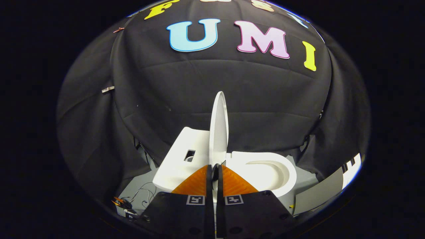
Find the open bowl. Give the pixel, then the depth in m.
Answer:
[266,169], 0.630 m

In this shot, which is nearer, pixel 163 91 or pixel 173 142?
pixel 163 91

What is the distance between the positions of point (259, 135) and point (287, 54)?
30.79 inches

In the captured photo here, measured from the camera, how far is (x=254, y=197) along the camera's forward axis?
0.063m

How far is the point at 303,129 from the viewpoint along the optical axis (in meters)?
0.840

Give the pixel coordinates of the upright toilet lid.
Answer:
(218, 129)

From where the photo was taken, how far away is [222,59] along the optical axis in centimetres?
53.6

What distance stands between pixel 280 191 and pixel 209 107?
2.449ft

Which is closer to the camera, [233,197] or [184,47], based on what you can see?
[233,197]

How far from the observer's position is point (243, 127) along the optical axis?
0.832 meters

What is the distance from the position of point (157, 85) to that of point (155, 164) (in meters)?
0.980

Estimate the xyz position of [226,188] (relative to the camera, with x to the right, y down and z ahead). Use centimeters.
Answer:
(1.1, 7.1, 8.7)

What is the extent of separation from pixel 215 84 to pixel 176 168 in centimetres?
56.8

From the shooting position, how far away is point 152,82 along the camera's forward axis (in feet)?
1.993

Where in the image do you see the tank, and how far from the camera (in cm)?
[185, 149], 45.5 cm

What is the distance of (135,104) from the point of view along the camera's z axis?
693 millimetres

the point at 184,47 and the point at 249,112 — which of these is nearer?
the point at 184,47

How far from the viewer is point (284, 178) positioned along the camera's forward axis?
19.29 inches

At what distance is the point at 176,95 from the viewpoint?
0.679 metres

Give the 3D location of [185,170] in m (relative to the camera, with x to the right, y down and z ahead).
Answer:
(-0.110, 0.194, 0.355)
